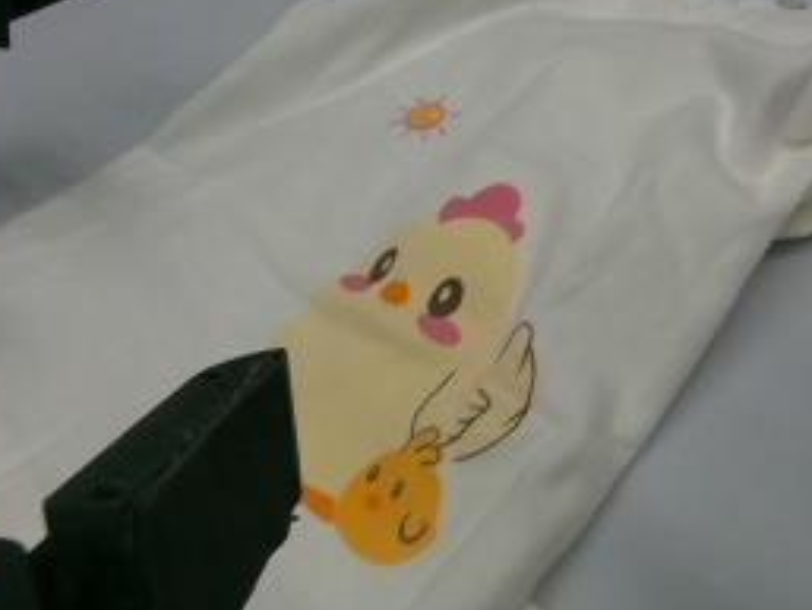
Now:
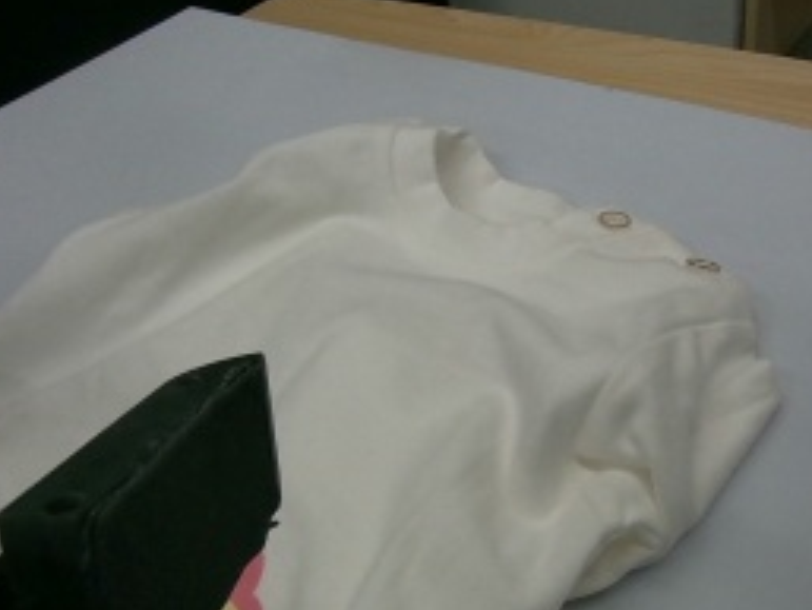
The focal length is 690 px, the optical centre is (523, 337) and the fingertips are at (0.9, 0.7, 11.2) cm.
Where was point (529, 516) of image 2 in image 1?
[746, 174]
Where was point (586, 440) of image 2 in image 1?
[797, 117]
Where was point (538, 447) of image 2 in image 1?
[756, 122]
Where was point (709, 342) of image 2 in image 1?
out of view
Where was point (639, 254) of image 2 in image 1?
out of view
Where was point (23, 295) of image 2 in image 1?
[261, 47]
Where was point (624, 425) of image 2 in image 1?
out of view
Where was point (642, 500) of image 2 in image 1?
out of view
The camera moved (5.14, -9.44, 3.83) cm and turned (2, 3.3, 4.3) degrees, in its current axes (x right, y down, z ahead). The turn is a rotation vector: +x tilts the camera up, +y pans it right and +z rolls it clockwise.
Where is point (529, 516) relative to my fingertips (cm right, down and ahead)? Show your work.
Match in image 1: (746, 174)
Lens distortion: small
Corrected for the turn = (746, 174) rotated by (-2, -3.3, -4.3) degrees = (690, 187)
Shift in y = 187 - 516 = -329 px
Pixels from centre = 187 - 337 = -150 px
Depth = (focal length × move down - pixels from centre × move ahead) / shift = (690 × (-9.44) - (-150) × 3.83) / (-329) = (-6513.6 - (-574.5)) / (-329) = -5939.1 / (-329) = 18.1 cm
Right of the camera = (x - centre x) × depth / focal length = (529 - 523) × 18.1 / 690 = 0.2 cm
Down from the camera = (y - centre y) × depth / focal length = (516 - 337) × 18.1 / 690 = 4.7 cm
From the fingertips = (right, down, depth) - fingertips = (0.2, 4.7, 18.1) - (0.9, 0.7, 11.2) = (-0.7, 4.0, 6.9) cm
Between the fingers? no
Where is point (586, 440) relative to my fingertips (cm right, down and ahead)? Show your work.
Match in image 1: (797, 117)
Lens distortion: small
Corrected for the turn = (797, 117) rotated by (-2, -3.3, -4.3) degrees = (734, 130)
Shift in y = 130 - 440 = -310 px
Pixels from centre = 130 - 337 = -207 px
Depth = (focal length × move down - pixels from centre × move ahead) / shift = (690 × (-9.44) - (-207) × 3.83) / (-310) = (-6513.6 - (-792.81)) / (-310) = -5720.79 / (-310) = 18.5 cm
Right of the camera = (x - centre x) × depth / focal length = (586 - 523) × 18.5 / 690 = 1.7 cm
Down from the camera = (y - centre y) × depth / focal length = (440 - 337) × 18.5 / 690 = 2.8 cm
From the fingertips = (right, down, depth) - fingertips = (1.7, 2.8, 18.5) - (0.9, 0.7, 11.2) = (0.8, 2.1, 7.3) cm
Between the fingers? no
